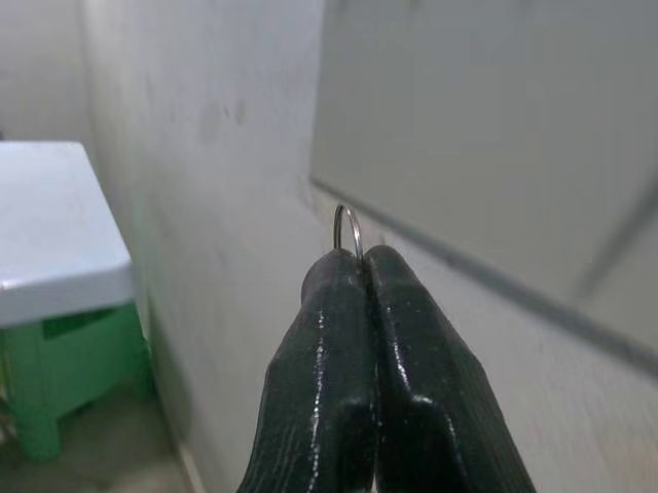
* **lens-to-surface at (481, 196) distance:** 7.3 inches.
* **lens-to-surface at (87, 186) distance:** 27.5 inches.
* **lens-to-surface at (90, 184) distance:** 28.0 inches.
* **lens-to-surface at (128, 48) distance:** 34.1 inches.
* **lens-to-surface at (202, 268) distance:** 24.7 inches.
